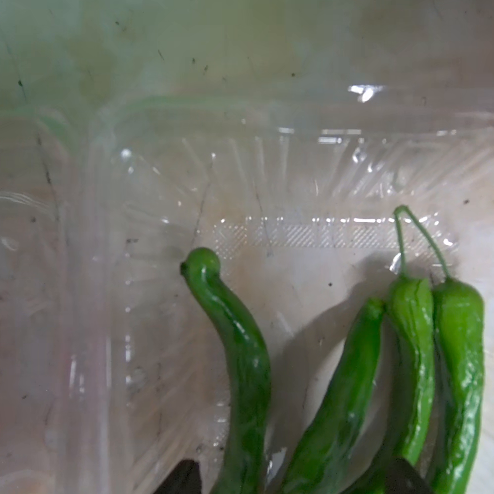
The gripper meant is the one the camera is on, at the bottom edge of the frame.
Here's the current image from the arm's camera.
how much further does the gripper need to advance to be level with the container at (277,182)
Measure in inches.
Approx. 2.7 in.
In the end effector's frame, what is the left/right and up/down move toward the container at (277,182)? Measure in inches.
0.2 in to the left, 2.5 in up.
